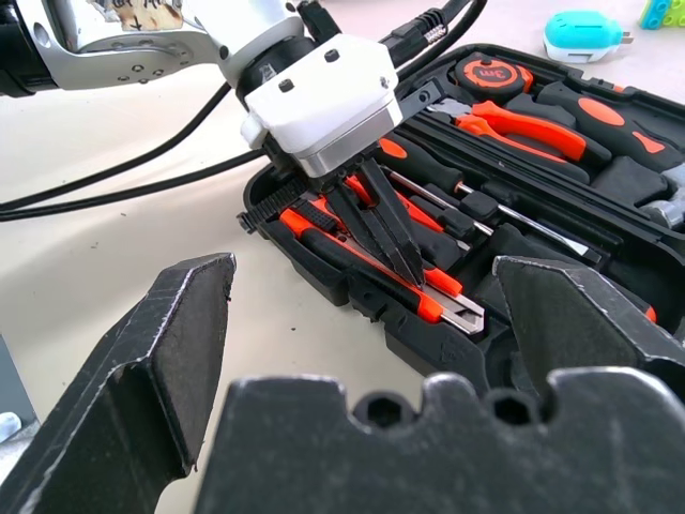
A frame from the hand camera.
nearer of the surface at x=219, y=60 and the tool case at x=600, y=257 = surface at x=219, y=60
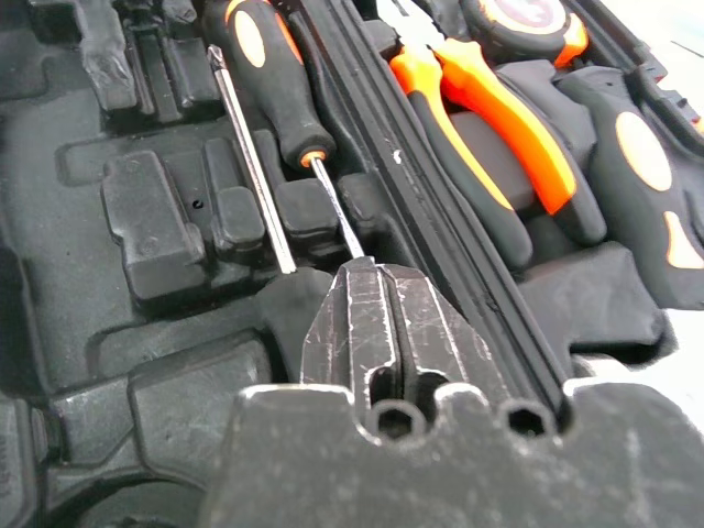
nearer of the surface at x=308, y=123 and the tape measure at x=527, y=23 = surface at x=308, y=123
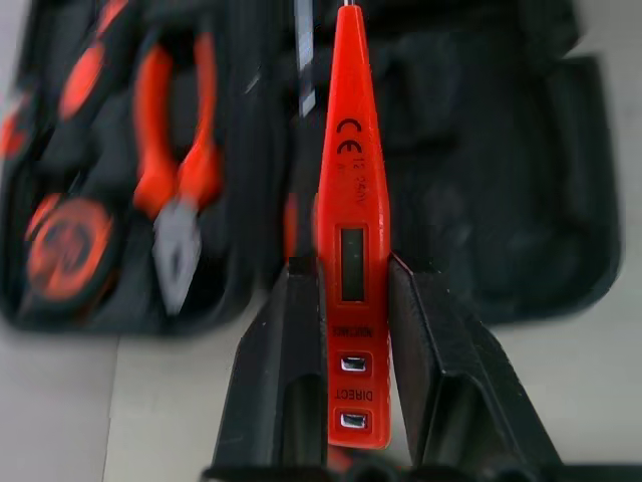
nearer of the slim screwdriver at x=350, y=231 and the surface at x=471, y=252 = slim screwdriver at x=350, y=231
